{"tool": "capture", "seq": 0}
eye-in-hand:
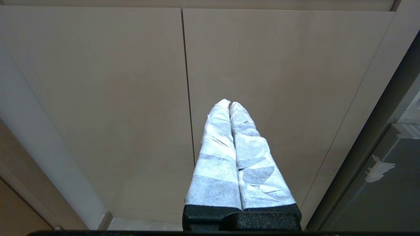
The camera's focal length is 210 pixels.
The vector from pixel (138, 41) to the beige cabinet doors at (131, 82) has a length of one hundred fifteen millimetres.
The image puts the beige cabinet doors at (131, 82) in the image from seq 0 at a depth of five hundred sixty-three millimetres.
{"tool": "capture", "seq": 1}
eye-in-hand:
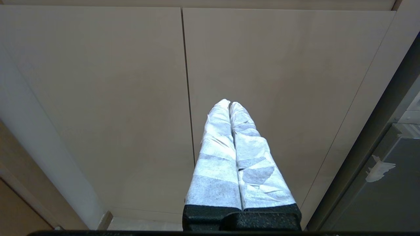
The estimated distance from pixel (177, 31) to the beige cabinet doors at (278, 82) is two hundred fifty-nine millimetres.
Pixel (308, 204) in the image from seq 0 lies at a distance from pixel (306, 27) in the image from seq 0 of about six hundred sixty-nine millimetres.
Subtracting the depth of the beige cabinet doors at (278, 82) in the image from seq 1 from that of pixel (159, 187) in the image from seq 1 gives three hundred fifty-two millimetres.
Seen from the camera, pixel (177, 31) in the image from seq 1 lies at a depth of four hundred sixty-four millimetres.
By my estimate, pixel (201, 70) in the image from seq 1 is five hundred sixteen millimetres from the camera.
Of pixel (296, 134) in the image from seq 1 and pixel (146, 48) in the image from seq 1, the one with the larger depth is pixel (296, 134) in the image from seq 1.
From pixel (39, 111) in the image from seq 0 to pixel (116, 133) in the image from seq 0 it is two hundred thirty-two millimetres.
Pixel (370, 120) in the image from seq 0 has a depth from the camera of five hundred seventy-eight millimetres.
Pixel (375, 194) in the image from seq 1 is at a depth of six hundred sixteen millimetres.
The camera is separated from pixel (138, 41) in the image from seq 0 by four hundred ninety-two millimetres.
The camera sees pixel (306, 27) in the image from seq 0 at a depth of four hundred twenty-nine millimetres.
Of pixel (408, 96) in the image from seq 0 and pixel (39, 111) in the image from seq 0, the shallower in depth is pixel (408, 96) in the image from seq 0.
